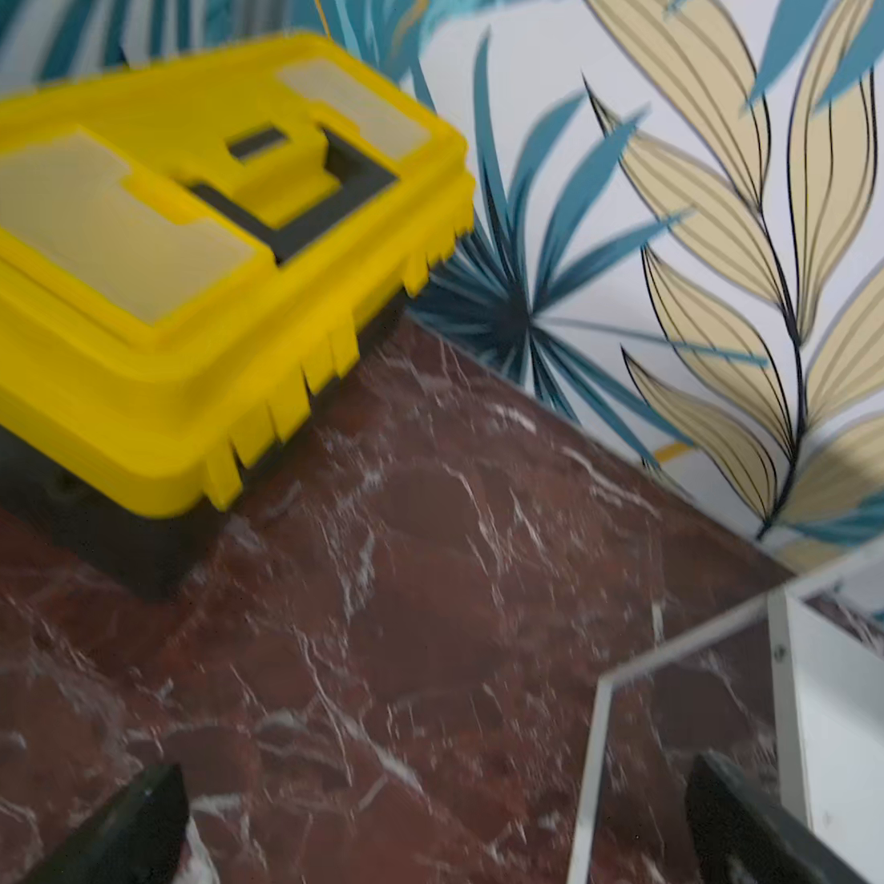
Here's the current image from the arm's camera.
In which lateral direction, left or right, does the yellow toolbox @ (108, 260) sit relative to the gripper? left
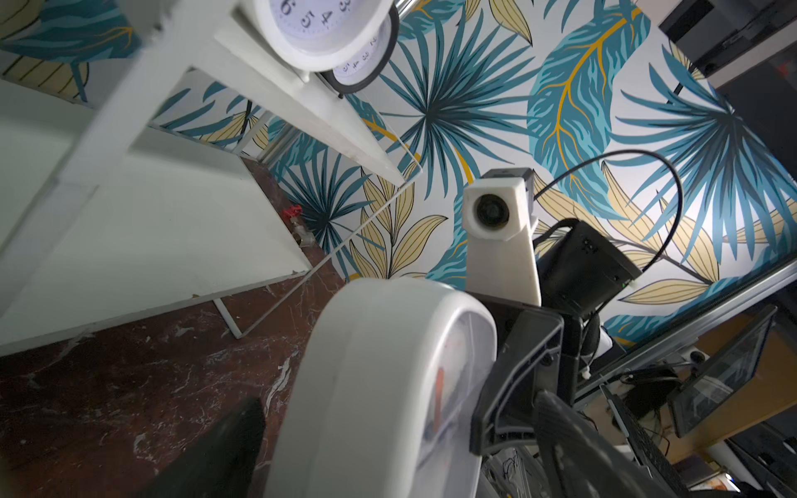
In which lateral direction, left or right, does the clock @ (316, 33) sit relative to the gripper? left
